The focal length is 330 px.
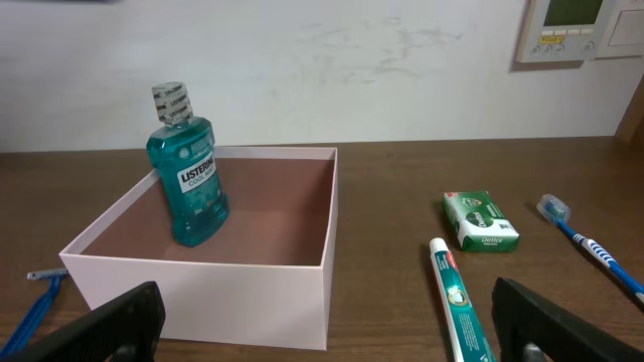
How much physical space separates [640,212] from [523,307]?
483 mm

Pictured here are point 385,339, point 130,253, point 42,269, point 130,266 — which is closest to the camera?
point 130,266

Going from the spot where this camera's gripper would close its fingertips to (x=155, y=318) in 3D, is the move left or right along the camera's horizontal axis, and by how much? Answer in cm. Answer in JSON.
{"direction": "left", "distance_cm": 4.6}

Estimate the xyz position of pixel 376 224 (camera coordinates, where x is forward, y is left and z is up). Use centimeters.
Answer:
(40.2, -7.1, -5.5)

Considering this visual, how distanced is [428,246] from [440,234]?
28mm

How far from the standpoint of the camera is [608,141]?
606 millimetres

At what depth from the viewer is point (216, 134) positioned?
0.627 meters

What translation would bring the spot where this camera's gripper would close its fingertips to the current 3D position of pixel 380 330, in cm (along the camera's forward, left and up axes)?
(17.9, -5.2, -9.2)

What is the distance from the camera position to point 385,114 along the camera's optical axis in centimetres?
60.6

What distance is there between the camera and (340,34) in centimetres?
53.7

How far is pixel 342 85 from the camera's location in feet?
1.902

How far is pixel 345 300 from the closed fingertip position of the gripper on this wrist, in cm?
22.3

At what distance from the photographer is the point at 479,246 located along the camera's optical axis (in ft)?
1.134

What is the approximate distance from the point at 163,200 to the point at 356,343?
248 mm

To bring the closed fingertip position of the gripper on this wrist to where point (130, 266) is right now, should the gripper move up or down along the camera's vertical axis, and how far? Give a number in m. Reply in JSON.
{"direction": "down", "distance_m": 0.027}

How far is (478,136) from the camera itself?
62.8 centimetres

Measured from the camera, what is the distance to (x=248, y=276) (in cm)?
21.8

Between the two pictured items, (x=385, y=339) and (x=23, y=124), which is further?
(x=23, y=124)

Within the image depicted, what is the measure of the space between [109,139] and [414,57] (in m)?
0.592

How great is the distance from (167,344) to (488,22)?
0.619m

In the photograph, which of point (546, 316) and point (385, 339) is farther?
point (385, 339)

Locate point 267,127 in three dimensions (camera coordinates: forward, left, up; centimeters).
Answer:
(62.0, 9.8, 10.0)

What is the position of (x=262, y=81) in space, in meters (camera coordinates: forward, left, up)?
(0.577, 0.101, 0.173)

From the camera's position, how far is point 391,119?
0.611 metres

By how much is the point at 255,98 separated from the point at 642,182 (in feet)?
2.027

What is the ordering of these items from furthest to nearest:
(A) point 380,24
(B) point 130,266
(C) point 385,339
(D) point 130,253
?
1. (A) point 380,24
2. (D) point 130,253
3. (C) point 385,339
4. (B) point 130,266
